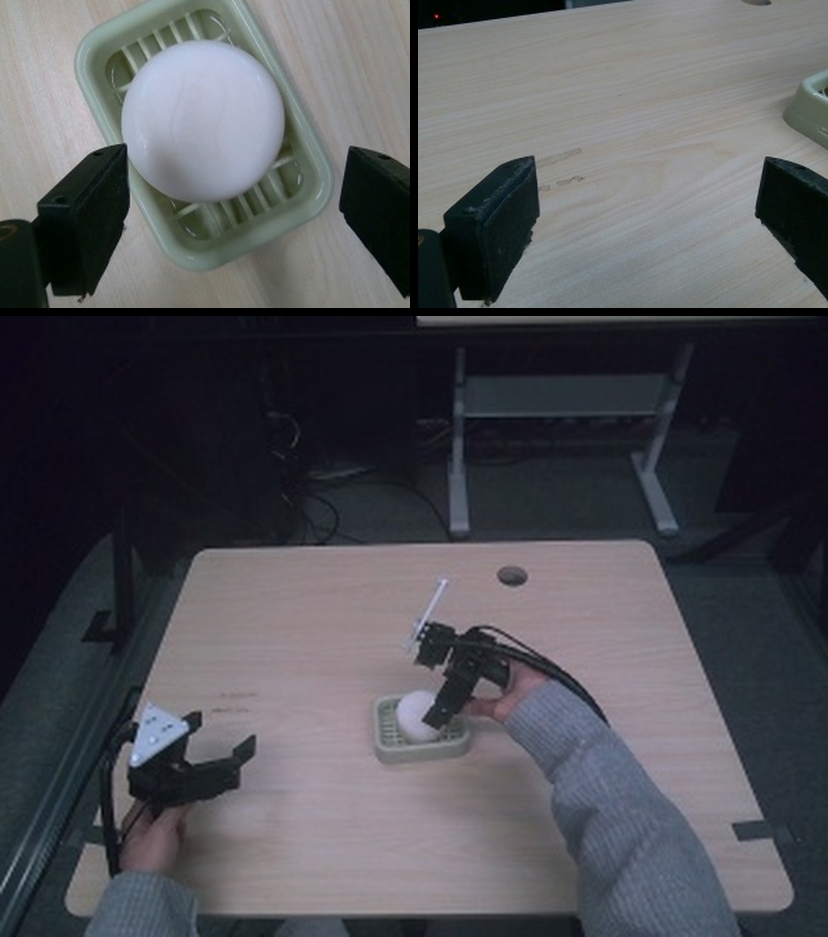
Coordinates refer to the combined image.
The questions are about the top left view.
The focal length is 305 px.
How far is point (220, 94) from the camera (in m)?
0.112
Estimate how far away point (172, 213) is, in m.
0.142
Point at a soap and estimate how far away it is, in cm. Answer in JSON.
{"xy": [203, 119], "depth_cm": 11.2}
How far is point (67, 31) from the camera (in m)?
0.172
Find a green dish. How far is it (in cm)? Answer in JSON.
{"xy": [311, 175], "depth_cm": 13.9}
